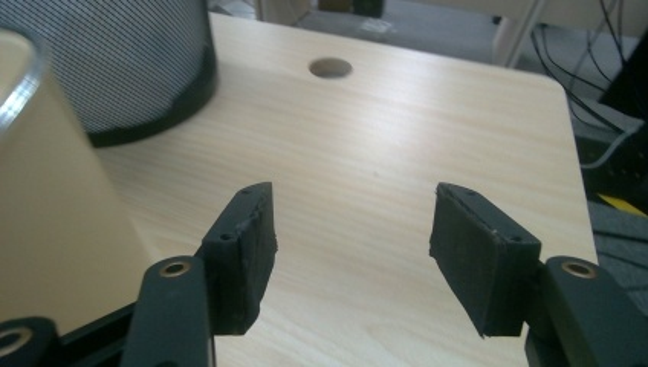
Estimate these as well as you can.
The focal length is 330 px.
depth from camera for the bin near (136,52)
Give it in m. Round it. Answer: 0.25m
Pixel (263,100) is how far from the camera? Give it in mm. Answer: 336mm
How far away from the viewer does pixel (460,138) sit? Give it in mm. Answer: 304mm
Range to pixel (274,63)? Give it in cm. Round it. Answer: 39cm
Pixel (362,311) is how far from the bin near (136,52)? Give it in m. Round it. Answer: 0.25m
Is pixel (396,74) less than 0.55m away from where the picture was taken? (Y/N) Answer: Y
